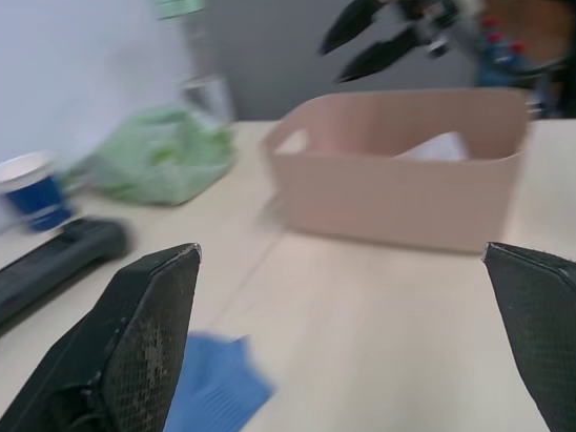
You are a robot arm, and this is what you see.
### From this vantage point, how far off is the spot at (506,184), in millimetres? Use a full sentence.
In camera coordinates, the spot at (506,184) has a depth of 304 millimetres.

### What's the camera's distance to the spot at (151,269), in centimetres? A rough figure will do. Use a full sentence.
The distance between the lens and the spot at (151,269) is 8 centimetres.

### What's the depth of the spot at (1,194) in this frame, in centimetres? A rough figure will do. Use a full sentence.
The depth of the spot at (1,194) is 53 centimetres.

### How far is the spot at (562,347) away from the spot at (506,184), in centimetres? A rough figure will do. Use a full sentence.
Going straight from the spot at (562,347) to the spot at (506,184) covers 27 centimetres.

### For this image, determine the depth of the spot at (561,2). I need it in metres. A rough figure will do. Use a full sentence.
The depth of the spot at (561,2) is 0.80 metres.

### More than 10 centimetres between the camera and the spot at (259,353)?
yes

